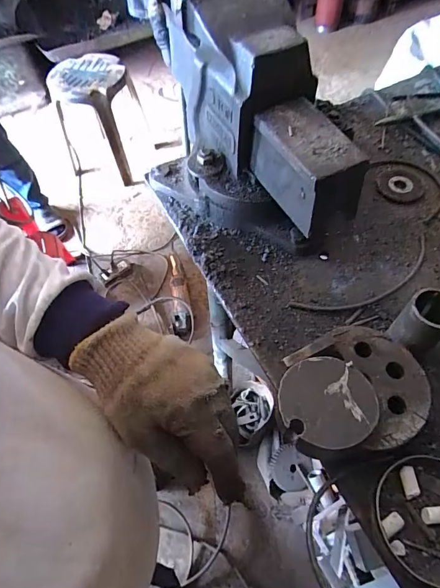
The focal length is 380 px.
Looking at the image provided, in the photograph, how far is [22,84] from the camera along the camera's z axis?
209.0cm

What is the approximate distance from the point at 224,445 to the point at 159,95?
2.37 metres

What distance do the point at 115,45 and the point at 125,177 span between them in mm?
889

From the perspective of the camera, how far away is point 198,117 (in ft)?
1.54

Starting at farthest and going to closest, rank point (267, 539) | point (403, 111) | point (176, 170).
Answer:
point (267, 539) → point (403, 111) → point (176, 170)

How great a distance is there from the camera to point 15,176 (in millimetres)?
1488

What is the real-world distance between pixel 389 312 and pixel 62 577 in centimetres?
36.3

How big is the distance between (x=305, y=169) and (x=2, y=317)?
0.28 metres

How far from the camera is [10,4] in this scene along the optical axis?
6.040 ft

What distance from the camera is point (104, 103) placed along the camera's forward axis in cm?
155.7

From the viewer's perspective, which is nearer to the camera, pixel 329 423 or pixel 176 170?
pixel 329 423

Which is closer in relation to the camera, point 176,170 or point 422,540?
point 422,540

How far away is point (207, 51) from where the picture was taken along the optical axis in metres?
0.39

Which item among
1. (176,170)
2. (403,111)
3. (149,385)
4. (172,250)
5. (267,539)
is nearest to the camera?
(149,385)

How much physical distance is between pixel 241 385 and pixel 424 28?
166.2cm

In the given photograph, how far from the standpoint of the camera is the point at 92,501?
0.23 metres

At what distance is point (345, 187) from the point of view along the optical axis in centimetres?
35.8

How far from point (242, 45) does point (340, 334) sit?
0.28 m

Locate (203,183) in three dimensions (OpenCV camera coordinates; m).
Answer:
(-0.020, -0.132, 0.457)

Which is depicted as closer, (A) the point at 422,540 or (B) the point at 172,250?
(A) the point at 422,540

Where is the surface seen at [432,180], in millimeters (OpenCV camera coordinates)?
(288, -153, 518)

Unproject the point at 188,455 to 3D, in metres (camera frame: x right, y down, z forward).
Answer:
(-0.024, 0.120, 0.281)

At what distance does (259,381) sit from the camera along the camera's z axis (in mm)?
1126
